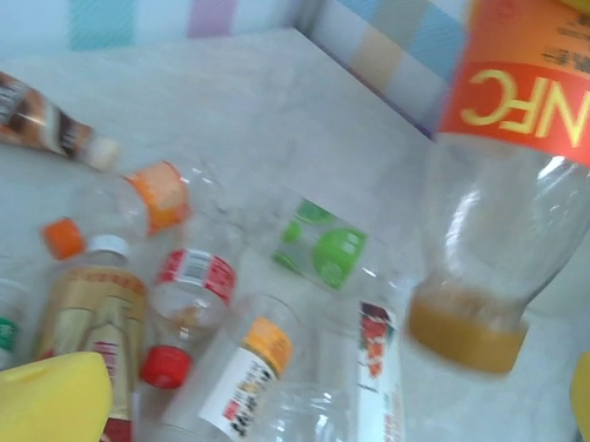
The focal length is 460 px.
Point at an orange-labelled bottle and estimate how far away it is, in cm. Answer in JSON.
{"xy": [520, 142], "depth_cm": 13.4}
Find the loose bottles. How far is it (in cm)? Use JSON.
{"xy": [202, 283], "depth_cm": 34.3}
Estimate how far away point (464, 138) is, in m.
0.144
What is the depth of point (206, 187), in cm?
42.6
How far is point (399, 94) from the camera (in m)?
0.819
